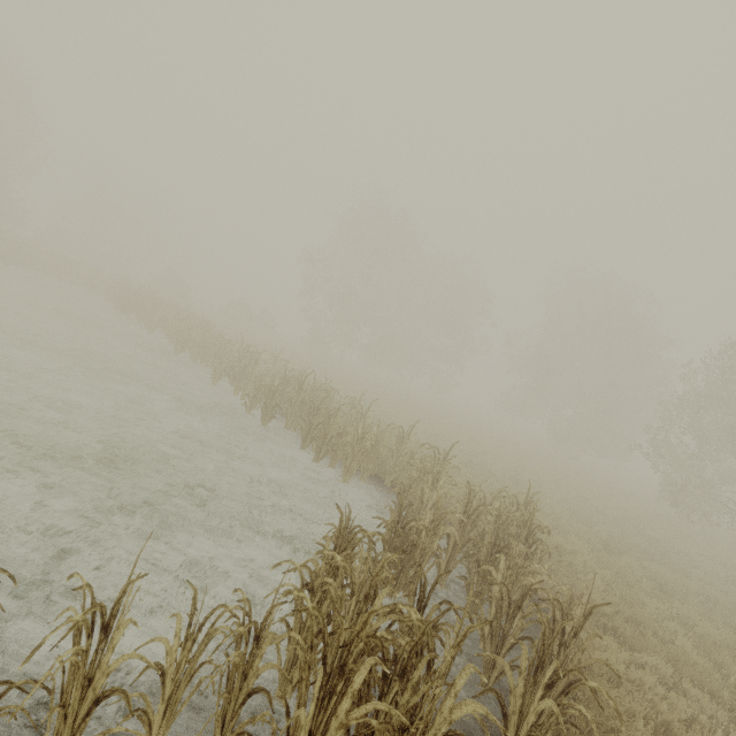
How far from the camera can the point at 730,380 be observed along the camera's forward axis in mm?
17000

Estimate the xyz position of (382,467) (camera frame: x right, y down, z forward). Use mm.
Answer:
(425, 2940, 10875)

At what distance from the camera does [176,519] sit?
6.16 m

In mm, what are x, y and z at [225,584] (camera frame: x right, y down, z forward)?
(-1973, 3012, 5113)

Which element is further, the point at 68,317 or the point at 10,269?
the point at 10,269

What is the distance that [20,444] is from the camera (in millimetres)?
6719

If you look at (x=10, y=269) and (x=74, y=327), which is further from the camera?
(x=10, y=269)

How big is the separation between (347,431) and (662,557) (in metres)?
13.0

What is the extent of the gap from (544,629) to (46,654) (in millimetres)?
4656

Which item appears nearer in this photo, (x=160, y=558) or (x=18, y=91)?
(x=160, y=558)

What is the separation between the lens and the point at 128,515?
5.84 m

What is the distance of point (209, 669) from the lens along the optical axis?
3.86 meters

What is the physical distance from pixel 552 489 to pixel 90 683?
1760 centimetres

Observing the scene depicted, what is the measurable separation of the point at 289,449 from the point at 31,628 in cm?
724

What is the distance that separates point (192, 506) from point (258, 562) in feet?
5.83

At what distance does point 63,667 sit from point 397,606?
250cm

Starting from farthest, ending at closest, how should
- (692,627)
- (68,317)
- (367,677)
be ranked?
(68,317) > (692,627) > (367,677)

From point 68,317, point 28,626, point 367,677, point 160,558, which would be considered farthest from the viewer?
point 68,317

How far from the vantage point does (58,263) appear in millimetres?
26562

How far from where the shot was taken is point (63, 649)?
11.8ft

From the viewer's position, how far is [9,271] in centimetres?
2269
